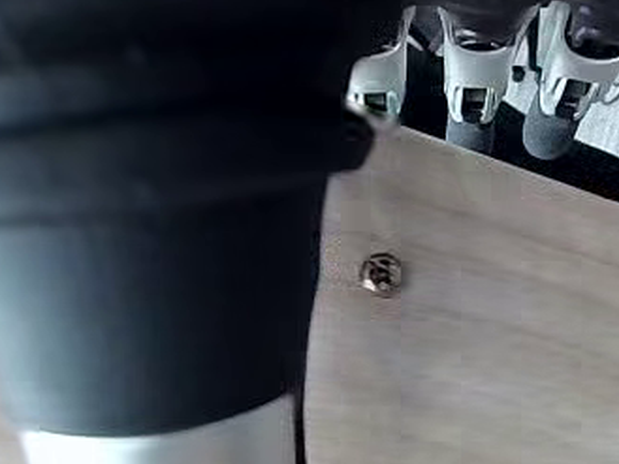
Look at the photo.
[INFO] farther object (the surface at [249, 6] | the surface at [428, 344]): The surface at [428, 344].
[INFO] viewer distance to the surface at [369, 250]: 13.0 cm.
[INFO] viewer distance to the surface at [599, 233]: 13.4 cm.
[INFO] distance camera to the surface at [132, 17]: 5.1 cm.
[INFO] the surface at [422, 215] vs the surface at [2, 374] nearer: The surface at [2, 374].
